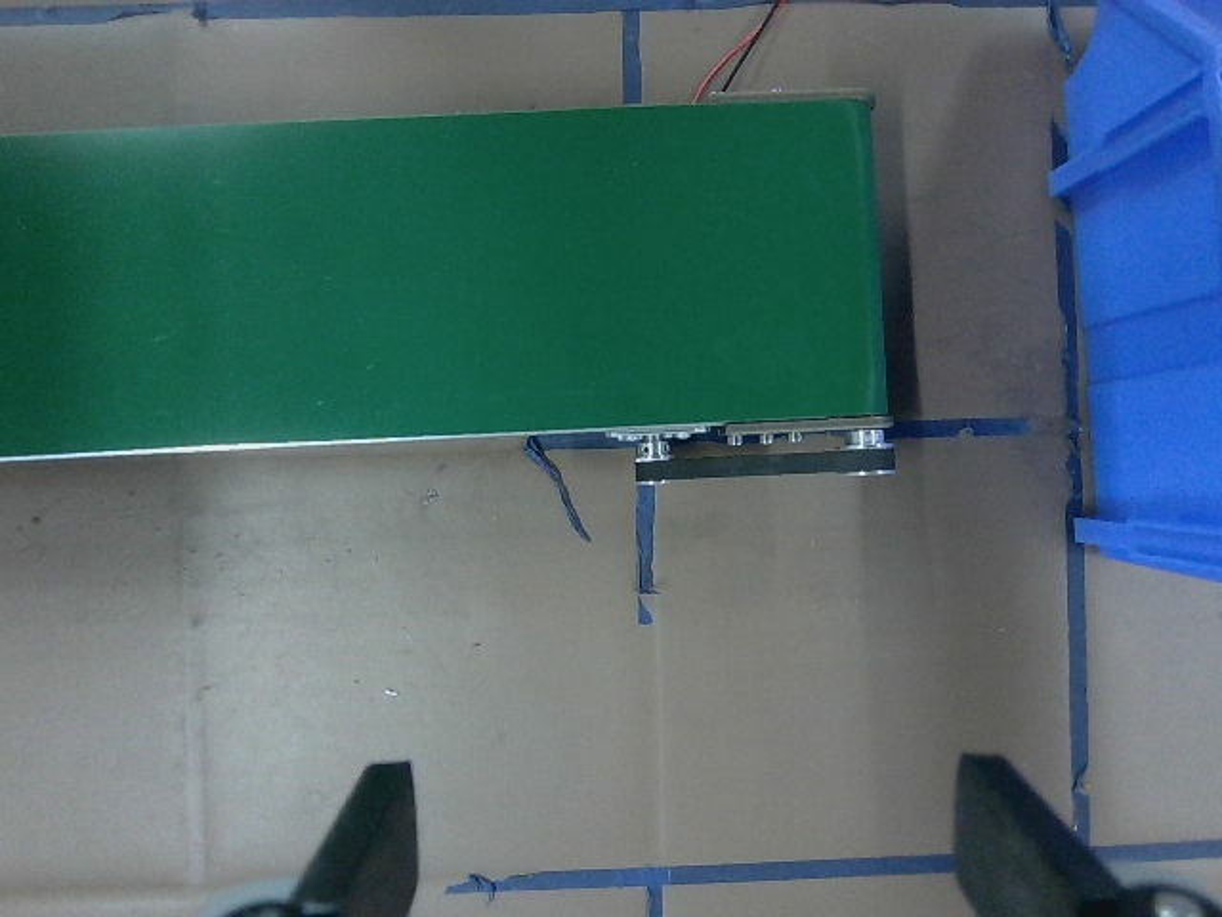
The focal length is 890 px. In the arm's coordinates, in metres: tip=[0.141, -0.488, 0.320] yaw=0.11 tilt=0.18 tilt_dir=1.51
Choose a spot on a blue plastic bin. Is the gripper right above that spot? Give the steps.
Blue plastic bin: pixel (1138, 180)
Spot straight below the gripper: (622, 606)
Offset right in the picture: about 0.249 m
Offset up in the picture: about 0.202 m
Picture right, in the arm's axes = (cos(yaw), sin(yaw)) = (cos(0.11), sin(0.11)) = (0.994, 0.110)
Picture up, in the arm's axes = (-sin(yaw), cos(yaw)) = (-0.110, 0.994)
Move = offset right * picture right + offset up * picture up = 0.249 * (0.994, 0.110) + 0.202 * (-0.110, 0.994) = (0.225, 0.228) m
Target = tip + move = (0.141, -0.488) + (0.225, 0.228) = (0.366, -0.260) m
Length of the move = sqrt(0.225^2 + 0.228^2) = 0.320 m
Lined up (within 0.02 m)? 0.320 >= 0.02, so no
